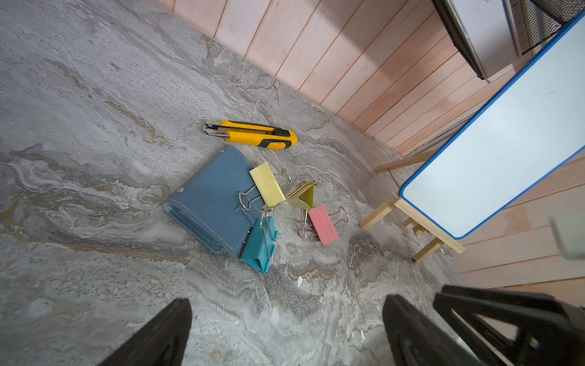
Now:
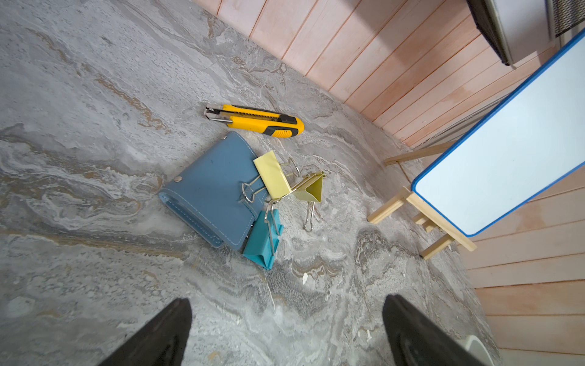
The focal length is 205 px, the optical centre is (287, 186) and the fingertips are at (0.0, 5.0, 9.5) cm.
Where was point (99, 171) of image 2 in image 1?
[109, 184]
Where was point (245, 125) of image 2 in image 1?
[241, 139]
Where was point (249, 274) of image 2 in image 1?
[247, 277]
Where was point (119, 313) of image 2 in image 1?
[128, 313]
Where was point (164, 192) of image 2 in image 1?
[168, 202]
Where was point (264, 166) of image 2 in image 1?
[259, 176]
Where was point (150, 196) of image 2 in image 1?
[155, 206]
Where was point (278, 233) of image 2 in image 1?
[273, 239]
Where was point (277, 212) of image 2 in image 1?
[272, 219]
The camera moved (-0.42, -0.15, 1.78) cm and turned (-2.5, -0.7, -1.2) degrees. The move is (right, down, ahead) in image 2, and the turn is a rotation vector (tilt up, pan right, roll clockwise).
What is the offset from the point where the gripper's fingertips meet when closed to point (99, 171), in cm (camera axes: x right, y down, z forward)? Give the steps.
Same point in image 1: (109, 184)
Lens distortion: small
Corrected for the turn = (109, 184) rotated by (2.5, 0.7, 1.2) degrees = (113, 171)
Disparity in x = 113 - 99 = 14 px
Pixels from centre = 113 - 287 = -174 px
Depth = (focal length × move right - pixels from centre × move ahead) / disparity = (205 × (-0.42) - (-174) × 1.78) / 14 = (-86.1 - (-309.72)) / 14 = 223.62 / 14 = 16.0 cm
Right of the camera = (x - centre x) × depth / focal length = (99 - 287) × 16.0 / 205 = -14.7 cm
Down from the camera = (y - centre y) × depth / focal length = (171 - 186) × 16.0 / 205 = -1.2 cm
Offset = (right, down, depth) - fingertips = (-14.7, -1.2, 16.0) - (0.0, 5.0, 9.5) = (-14.7, -6.2, 6.5) cm
If I closed now, would that point be between the fingertips? no
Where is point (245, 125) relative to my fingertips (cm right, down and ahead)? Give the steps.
Same point in image 1: (241, 139)
Lens distortion: small
Corrected for the turn = (241, 139) rotated by (2.5, 0.7, 1.2) degrees = (244, 129)
Disparity in y = 129 - 125 = 4 px, too small to triangulate
Depth ≈ 25.6 cm
Right of the camera ≈ -5.2 cm
Down from the camera ≈ -7.1 cm
Offset = (right, down, depth) - fingertips = (-5.2, -7.1, 25.6) - (0.0, 5.0, 9.5) = (-5.2, -12.1, 16.1) cm
If I closed now, would that point be between the fingertips? no
